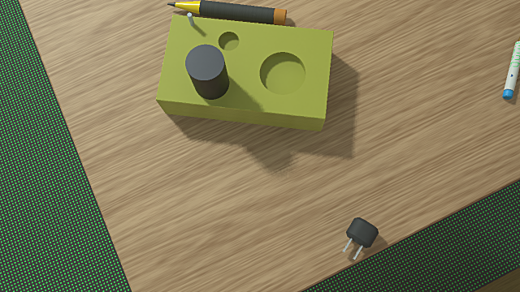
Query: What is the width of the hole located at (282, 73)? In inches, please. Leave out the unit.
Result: 1.9
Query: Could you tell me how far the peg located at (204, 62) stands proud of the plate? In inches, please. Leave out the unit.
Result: 2.0
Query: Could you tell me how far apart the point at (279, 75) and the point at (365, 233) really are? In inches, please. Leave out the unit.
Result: 7.4
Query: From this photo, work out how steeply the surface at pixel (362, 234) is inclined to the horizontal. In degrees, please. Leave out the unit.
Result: 1
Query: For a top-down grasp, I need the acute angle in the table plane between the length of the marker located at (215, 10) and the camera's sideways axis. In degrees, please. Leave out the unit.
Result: 8
